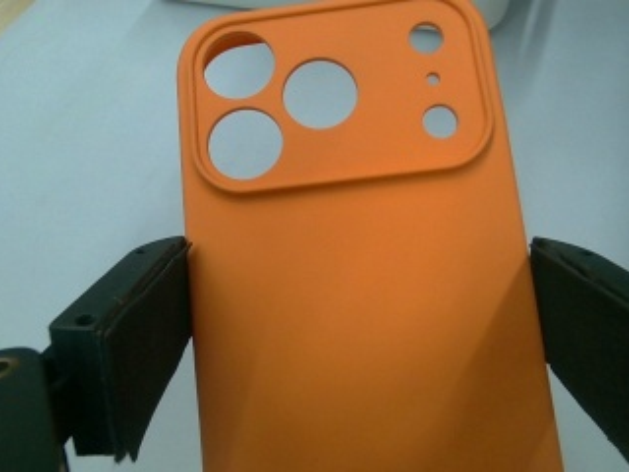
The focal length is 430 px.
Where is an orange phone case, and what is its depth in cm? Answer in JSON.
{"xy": [370, 360], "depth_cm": 8.2}
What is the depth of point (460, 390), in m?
0.081
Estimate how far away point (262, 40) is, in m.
0.092
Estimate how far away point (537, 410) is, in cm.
8.0
